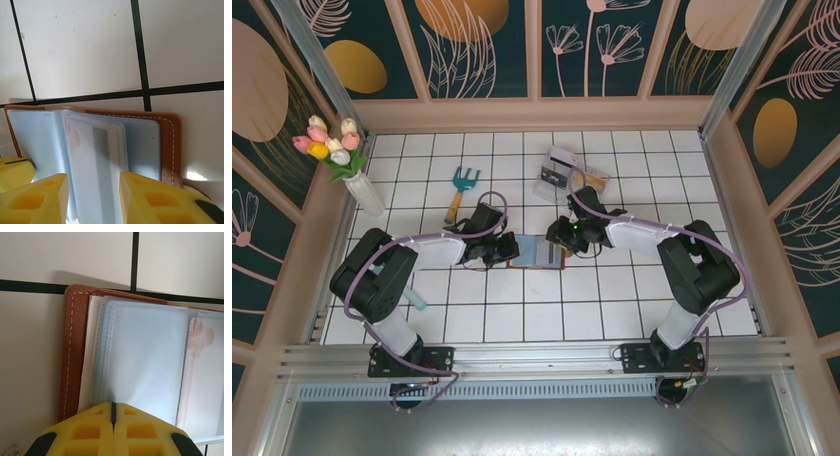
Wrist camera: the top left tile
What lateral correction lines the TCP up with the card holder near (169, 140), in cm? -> right by 3.9 centimeters
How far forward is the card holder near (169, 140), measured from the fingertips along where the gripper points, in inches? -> 0.4 inches
